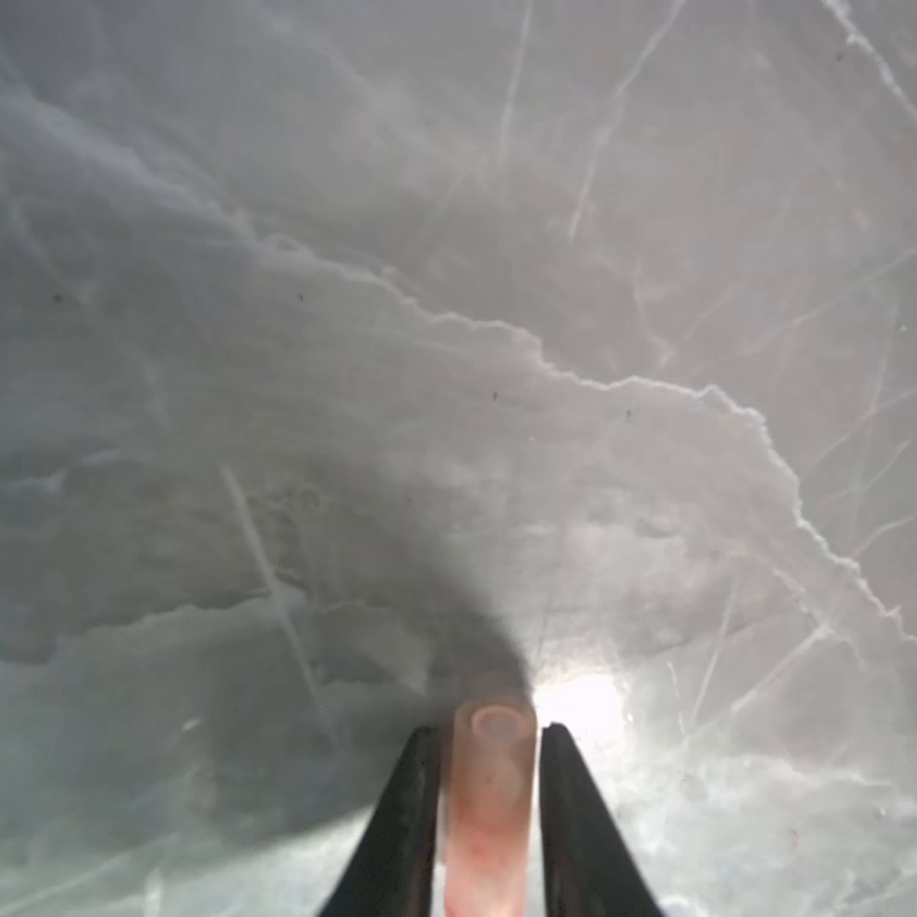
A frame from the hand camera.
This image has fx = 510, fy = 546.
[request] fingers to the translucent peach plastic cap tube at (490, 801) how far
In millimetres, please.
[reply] Approx. 6 mm
